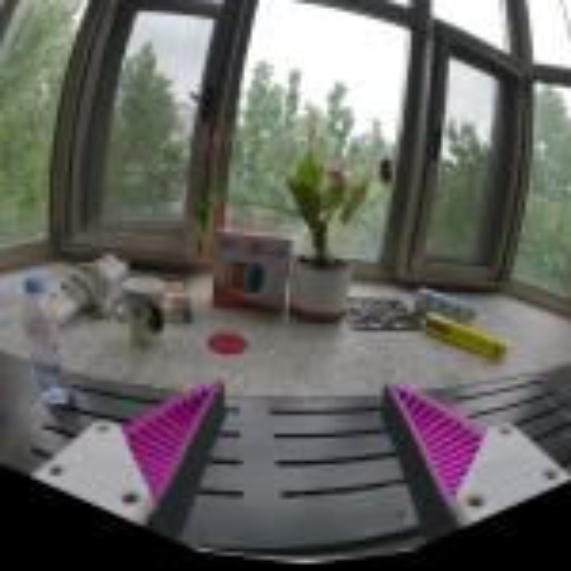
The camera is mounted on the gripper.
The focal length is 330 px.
Question: Farther one, the spot at pixel <260, 359> or the spot at pixel <504, 74>?
Answer: The more distant is the spot at pixel <504, 74>.

Question: What is the distance between the camera and the spot at pixel <519, 321> in centimeters?
Answer: 102.3 cm, roughly.

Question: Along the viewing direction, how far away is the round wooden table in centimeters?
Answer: This photo doesn't show any round wooden table.

